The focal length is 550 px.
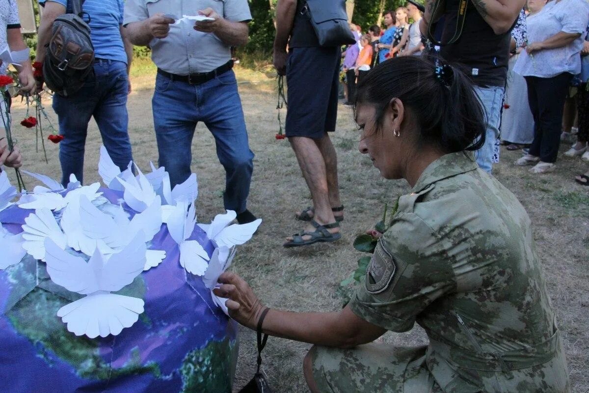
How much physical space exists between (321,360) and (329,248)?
179cm

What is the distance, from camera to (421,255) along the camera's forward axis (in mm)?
1399

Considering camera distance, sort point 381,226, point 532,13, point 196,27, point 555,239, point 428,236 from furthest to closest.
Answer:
point 532,13 > point 555,239 > point 196,27 > point 381,226 > point 428,236

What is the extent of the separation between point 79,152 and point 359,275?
252 centimetres

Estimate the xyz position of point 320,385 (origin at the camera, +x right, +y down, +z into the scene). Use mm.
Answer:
(82, 606, 1768)

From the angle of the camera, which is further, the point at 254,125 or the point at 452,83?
the point at 254,125

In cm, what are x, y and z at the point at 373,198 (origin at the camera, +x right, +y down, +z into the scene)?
(66, 1, 460)

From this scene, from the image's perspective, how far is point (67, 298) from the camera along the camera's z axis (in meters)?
1.47

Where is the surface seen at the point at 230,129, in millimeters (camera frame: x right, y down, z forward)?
(-387, -402, 3338)

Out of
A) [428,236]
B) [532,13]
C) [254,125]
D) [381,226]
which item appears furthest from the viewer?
[254,125]

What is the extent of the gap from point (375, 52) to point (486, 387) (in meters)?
9.38

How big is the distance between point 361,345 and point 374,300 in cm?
33

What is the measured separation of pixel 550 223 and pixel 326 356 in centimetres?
288

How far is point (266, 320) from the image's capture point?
1714 mm

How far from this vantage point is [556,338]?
1.55 metres

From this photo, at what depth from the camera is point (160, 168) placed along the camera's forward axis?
218cm

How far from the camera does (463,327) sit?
148 cm

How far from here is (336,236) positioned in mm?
3504

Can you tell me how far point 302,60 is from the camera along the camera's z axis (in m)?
3.38

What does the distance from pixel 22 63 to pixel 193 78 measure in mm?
946

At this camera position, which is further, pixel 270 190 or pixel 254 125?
pixel 254 125

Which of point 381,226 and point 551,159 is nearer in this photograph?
point 381,226

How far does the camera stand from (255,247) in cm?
357
